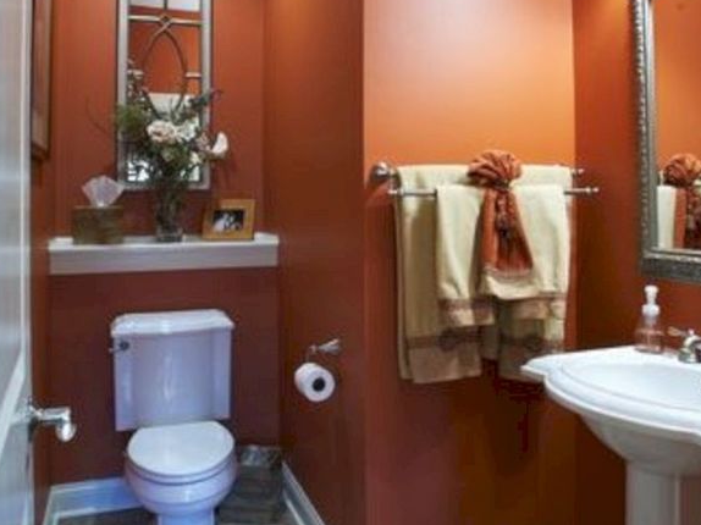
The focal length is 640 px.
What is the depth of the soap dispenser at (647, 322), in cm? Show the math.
Edge pixels: (649, 284), (649, 352)
Real size ≈ 18.0 cm
Size in the image = 352 - 284 = 68 px
Depth = focal length * real size / size in the image = 640 * 18.0 / 68 = 169.4 cm
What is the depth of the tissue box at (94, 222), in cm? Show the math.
Edge pixels: (71, 226), (123, 226)
Real size ≈ 21.6 cm
Size in the image = 123 - 71 = 52 px
Depth = focal length * real size / size in the image = 640 * 21.6 / 52 = 265.8 cm
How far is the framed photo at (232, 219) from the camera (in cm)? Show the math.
Edge pixels: (203, 219), (255, 219)
Real size ≈ 23.7 cm
Size in the image = 255 - 203 = 52 px
Depth = focal length * real size / size in the image = 640 * 23.7 / 52 = 291.7 cm
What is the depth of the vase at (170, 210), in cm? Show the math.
Edge pixels: (168, 185), (168, 241)
Real size ≈ 24.5 cm
Size in the image = 241 - 185 = 56 px
Depth = focal length * real size / size in the image = 640 * 24.5 / 56 = 280.0 cm
